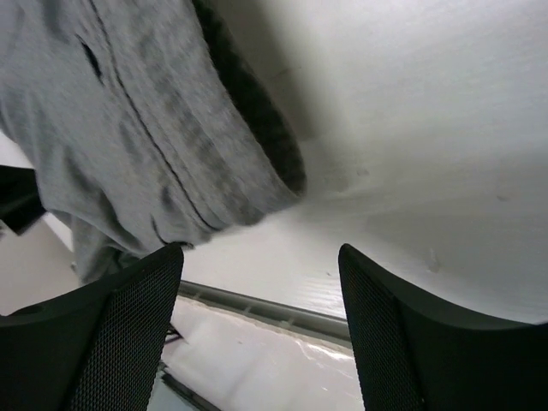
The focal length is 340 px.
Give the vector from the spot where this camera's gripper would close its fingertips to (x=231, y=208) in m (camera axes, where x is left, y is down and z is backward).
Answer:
(0.017, -0.018, -0.032)

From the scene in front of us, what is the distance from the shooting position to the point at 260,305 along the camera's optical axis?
0.298 meters

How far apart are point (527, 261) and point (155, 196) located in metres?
0.210

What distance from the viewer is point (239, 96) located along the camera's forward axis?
6.00 inches

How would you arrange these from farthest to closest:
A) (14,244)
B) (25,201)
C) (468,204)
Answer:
(14,244) → (25,201) → (468,204)

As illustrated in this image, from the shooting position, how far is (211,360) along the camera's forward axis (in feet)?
1.701

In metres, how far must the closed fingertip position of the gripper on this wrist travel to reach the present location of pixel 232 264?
0.130

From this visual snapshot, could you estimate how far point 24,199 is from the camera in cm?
37.7

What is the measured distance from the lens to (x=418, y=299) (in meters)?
0.084

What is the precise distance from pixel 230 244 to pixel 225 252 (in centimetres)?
1.7

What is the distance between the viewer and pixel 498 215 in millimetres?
117

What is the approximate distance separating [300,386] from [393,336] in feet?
0.985

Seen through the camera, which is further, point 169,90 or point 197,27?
point 169,90

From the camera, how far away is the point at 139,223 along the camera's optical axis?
0.284m

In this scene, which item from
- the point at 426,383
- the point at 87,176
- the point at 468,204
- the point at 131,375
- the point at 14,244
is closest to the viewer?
the point at 426,383

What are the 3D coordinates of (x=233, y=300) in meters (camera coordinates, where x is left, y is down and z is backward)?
(0.040, 0.087, -0.326)

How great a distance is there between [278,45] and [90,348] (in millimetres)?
116

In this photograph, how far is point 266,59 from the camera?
5.31 inches

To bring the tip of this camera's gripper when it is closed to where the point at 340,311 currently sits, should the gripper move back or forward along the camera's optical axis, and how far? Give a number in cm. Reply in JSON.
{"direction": "forward", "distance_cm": 6.9}

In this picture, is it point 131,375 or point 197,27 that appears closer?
point 131,375

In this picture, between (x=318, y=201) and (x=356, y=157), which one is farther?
(x=318, y=201)

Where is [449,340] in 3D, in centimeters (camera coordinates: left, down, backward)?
(-2.9, 2.2, -5.5)

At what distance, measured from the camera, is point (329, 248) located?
0.608 ft

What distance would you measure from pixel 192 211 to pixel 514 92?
0.172 m

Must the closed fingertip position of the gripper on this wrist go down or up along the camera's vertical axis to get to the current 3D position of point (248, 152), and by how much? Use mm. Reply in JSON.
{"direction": "up", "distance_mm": 42}

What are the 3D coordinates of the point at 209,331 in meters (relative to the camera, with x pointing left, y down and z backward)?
(0.082, 0.153, -0.423)

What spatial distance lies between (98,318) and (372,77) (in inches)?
4.29
